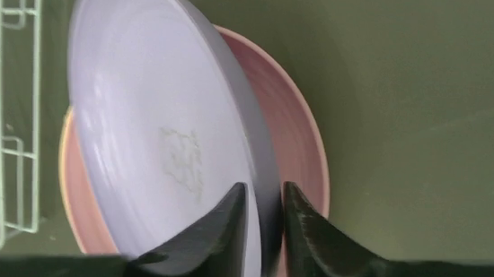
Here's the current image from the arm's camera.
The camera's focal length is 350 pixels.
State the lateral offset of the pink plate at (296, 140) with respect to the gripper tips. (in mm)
Right: 18 millimeters

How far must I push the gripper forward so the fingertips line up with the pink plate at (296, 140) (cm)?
6.1 centimeters

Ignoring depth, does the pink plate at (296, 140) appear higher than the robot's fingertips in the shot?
Yes

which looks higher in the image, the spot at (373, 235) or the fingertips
The fingertips

